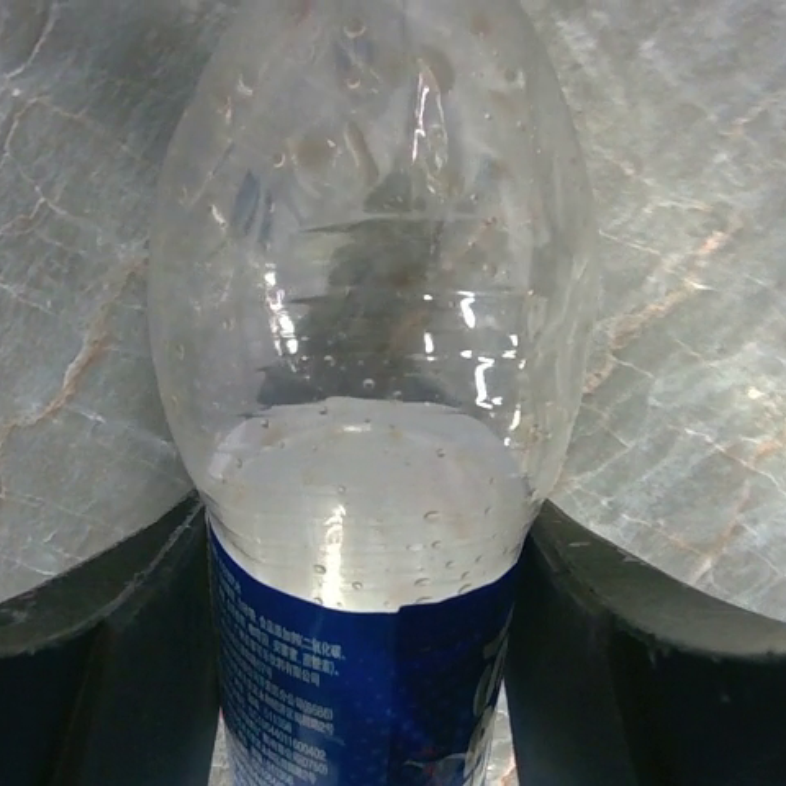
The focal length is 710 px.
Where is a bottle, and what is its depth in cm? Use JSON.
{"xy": [375, 293], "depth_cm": 13.2}
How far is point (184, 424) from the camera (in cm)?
14.6
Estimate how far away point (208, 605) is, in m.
0.112
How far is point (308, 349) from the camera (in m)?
0.134
